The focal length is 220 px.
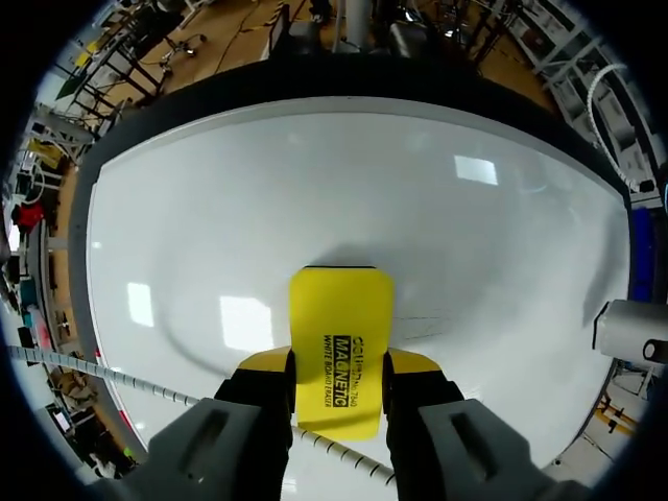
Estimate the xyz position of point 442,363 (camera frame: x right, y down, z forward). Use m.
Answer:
(0.071, 0.075, 0.127)

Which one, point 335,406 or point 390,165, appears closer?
point 335,406

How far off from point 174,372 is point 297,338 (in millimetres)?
149

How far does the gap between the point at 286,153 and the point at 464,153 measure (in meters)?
0.124

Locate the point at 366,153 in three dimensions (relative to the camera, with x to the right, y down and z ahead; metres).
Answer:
(0.017, -0.064, 0.128)

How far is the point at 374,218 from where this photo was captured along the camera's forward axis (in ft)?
0.421

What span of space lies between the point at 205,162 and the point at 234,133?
0.031 meters

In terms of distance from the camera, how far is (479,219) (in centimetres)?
12.6

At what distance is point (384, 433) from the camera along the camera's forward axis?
0.420 feet

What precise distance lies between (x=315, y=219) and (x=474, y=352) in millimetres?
144

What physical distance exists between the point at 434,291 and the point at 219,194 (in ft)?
0.513

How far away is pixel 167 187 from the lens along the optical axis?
13.4 cm

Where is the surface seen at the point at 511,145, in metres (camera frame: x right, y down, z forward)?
(0.145, -0.092, 0.124)

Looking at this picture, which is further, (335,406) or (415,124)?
(415,124)

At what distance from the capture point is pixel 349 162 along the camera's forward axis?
0.423ft

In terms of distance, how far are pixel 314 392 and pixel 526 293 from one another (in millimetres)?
167

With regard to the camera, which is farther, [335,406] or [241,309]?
[241,309]

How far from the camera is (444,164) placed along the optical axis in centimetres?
12.7

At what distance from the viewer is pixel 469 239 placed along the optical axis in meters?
0.126

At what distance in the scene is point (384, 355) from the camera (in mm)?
93

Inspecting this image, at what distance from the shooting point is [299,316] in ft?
0.305
